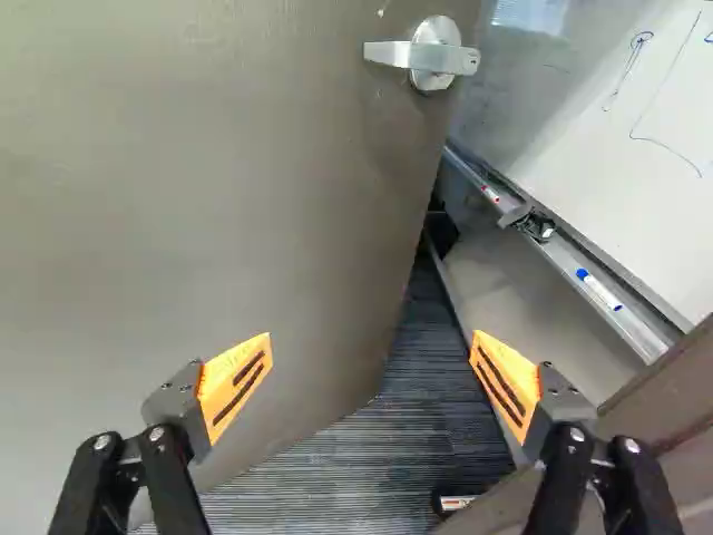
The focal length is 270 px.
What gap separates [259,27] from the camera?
0.818 feet

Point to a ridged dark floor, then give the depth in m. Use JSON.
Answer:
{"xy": [368, 456], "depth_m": 0.854}

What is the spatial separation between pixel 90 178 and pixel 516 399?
392mm

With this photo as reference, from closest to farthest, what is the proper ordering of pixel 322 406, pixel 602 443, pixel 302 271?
pixel 602 443, pixel 302 271, pixel 322 406

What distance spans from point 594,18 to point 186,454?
3.410 feet

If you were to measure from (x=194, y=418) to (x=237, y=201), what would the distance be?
286 millimetres

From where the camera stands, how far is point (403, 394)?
103.3 cm

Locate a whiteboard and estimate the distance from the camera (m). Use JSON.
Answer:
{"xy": [636, 133], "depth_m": 0.511}

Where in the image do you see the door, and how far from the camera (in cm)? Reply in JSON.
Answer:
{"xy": [213, 190], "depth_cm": 31.3}

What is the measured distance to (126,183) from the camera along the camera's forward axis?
0.267 metres

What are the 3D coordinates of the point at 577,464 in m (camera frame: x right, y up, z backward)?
(0.076, -0.067, -0.093)

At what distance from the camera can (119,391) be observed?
0.404 metres

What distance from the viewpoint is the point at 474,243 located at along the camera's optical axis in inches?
54.17

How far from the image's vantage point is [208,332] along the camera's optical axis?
0.426m

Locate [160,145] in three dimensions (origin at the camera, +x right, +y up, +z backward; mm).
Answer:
(-206, 133, -264)

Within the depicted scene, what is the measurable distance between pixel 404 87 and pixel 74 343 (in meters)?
0.551

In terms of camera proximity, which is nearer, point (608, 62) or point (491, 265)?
point (608, 62)

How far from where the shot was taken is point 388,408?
0.983 meters

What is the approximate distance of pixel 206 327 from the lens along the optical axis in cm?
41.8

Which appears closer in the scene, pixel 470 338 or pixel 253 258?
pixel 253 258
